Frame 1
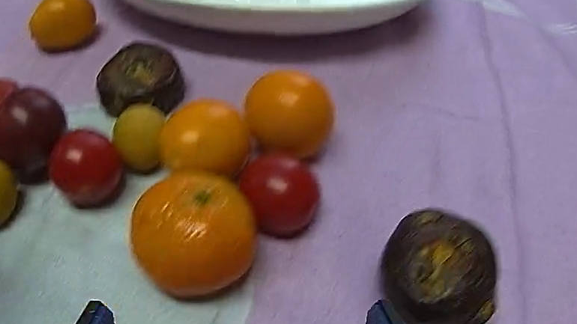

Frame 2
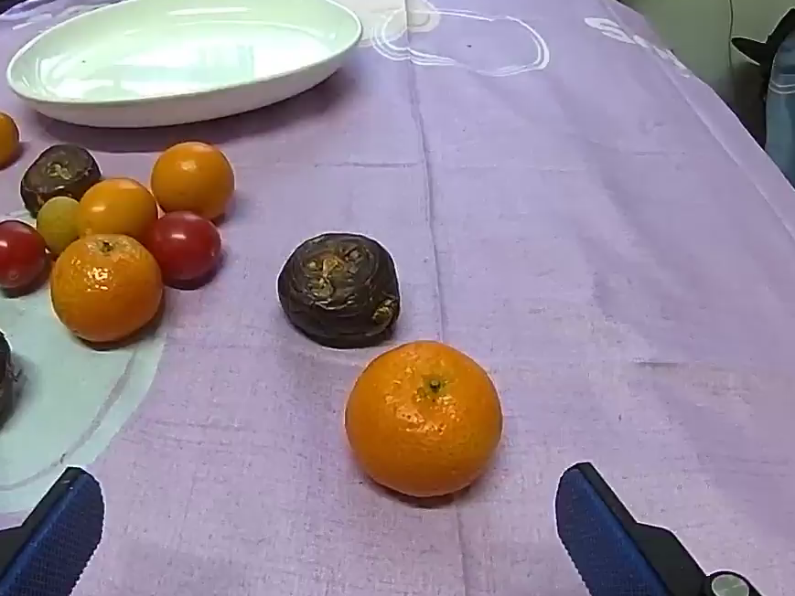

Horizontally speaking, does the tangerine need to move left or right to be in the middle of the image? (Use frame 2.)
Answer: right
